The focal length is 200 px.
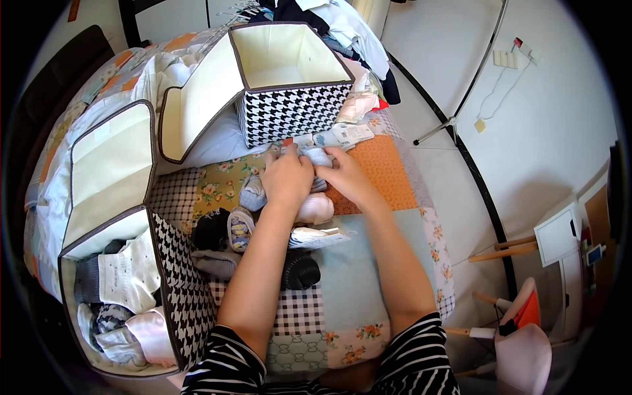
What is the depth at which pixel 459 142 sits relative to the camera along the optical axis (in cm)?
123.3

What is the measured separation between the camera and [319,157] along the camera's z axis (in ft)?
1.16

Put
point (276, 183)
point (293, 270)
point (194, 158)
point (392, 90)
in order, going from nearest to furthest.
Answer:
point (293, 270) → point (276, 183) → point (194, 158) → point (392, 90)

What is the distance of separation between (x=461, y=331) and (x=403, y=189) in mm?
720

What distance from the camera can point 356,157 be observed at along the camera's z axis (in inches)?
17.16

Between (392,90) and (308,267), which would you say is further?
(392,90)

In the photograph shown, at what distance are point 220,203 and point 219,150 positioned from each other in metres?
0.11

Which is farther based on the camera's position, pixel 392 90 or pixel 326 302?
pixel 392 90

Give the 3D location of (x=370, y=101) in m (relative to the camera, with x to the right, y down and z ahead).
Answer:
(0.152, -0.233, 0.465)

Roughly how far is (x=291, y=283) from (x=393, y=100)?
0.86 meters

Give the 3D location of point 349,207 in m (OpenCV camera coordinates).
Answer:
(0.072, 0.028, 0.373)

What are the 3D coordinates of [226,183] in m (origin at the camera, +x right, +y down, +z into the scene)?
(-0.170, -0.018, 0.378)

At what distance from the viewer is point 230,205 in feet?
1.17

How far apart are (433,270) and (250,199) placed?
1.181 feet

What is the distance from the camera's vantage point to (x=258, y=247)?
0.26 meters

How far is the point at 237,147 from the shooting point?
39.8 cm

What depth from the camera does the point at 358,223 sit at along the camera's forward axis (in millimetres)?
358

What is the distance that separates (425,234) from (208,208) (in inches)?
16.83

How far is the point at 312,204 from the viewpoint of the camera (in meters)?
0.33

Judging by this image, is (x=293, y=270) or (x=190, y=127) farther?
(x=190, y=127)

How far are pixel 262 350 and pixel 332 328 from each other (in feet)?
0.38

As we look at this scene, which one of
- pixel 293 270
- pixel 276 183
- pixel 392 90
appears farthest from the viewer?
pixel 392 90

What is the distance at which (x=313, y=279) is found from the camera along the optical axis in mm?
280
